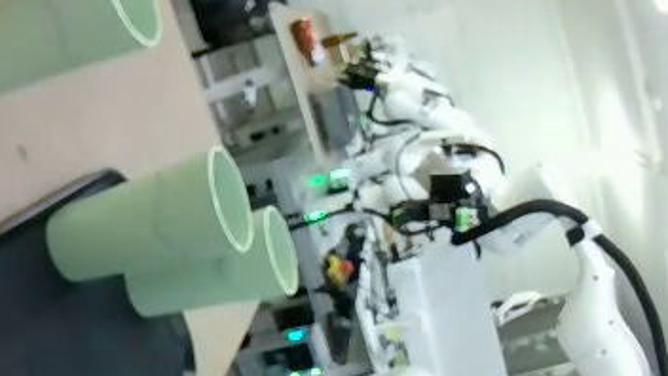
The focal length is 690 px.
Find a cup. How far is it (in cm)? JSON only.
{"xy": [183, 215], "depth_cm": 52.4}
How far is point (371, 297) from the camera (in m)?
2.622
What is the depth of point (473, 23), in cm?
480.8
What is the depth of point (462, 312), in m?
2.503
